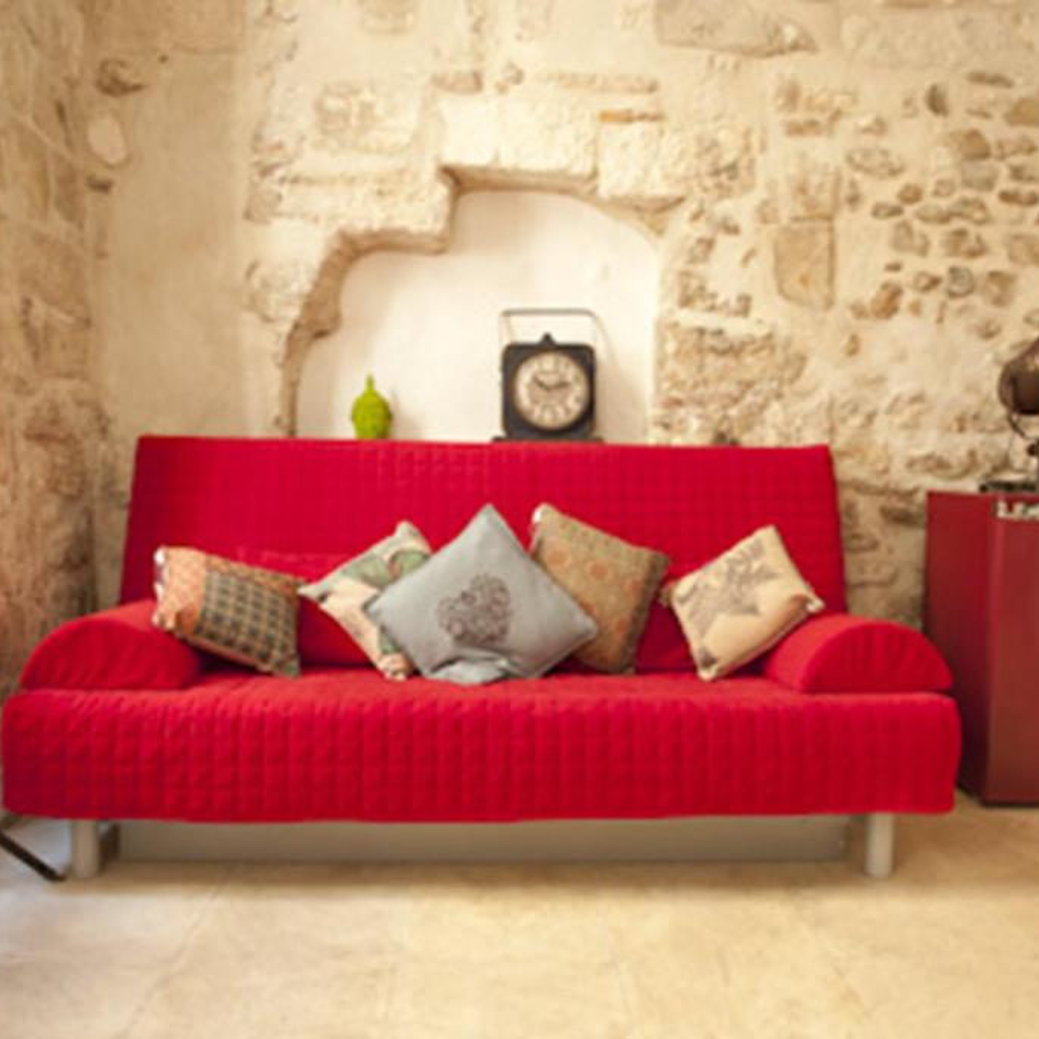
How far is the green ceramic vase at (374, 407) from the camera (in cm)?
288.2
